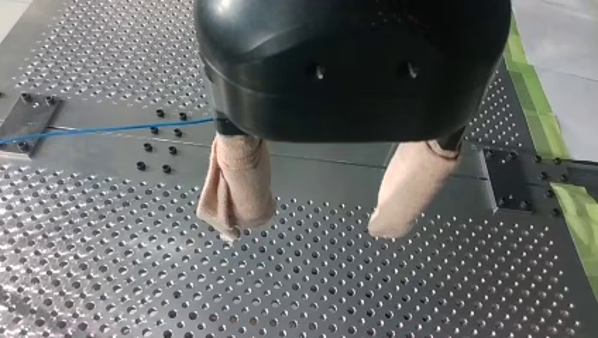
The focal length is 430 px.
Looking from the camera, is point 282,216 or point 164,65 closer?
point 282,216

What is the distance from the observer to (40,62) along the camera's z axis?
60.5 centimetres

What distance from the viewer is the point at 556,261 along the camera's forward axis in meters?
0.514

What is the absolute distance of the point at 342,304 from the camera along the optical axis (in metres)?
0.450

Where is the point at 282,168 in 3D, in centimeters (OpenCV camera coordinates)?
(-2.7, -1.8, 54.9)

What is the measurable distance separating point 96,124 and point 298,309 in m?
0.350

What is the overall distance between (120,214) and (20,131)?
0.584ft

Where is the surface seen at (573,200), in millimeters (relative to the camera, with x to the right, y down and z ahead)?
(355, 24, 567)

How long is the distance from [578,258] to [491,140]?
195mm

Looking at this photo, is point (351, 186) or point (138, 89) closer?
point (351, 186)

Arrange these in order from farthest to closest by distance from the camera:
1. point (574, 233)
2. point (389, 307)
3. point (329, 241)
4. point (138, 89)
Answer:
1. point (138, 89)
2. point (574, 233)
3. point (329, 241)
4. point (389, 307)

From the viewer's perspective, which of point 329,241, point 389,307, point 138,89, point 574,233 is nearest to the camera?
point 389,307

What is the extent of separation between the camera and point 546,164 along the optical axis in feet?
1.985

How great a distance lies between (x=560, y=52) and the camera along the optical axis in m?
0.781

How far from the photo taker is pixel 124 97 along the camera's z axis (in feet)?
1.930

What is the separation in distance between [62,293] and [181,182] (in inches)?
6.68

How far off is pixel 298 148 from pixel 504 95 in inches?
14.12

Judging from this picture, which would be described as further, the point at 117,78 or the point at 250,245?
the point at 117,78

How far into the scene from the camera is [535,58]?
75.9cm

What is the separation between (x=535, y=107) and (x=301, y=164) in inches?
15.61

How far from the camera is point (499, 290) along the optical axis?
481 millimetres

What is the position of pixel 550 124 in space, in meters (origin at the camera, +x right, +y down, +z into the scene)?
(0.377, -0.088, 0.657)

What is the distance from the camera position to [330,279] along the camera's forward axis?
0.465 metres
